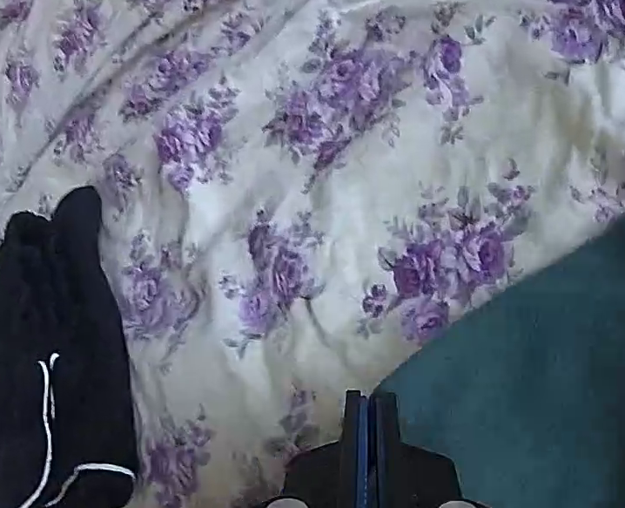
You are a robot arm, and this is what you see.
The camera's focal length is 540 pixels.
Tell me the distance from the viewpoint to pixel column 451, row 98. In inches, please. Format: JSON Answer: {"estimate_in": 7.1}
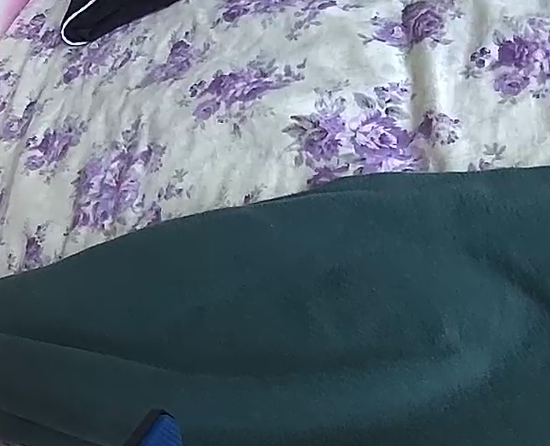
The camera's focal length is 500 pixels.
Tell me the distance from the viewpoint to pixel column 484, row 194. In inches, please. Format: JSON Answer: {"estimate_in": 7.2}
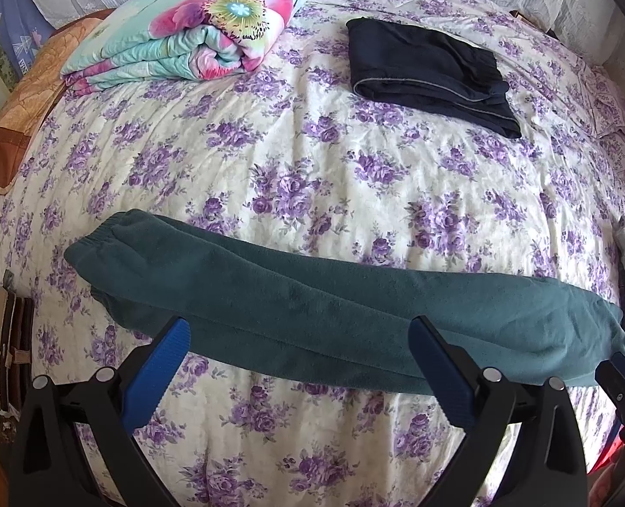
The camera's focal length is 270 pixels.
Tell me the distance from the viewpoint to pixel column 346, row 397. In inches, please. Format: JSON Answer: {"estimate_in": 9.1}
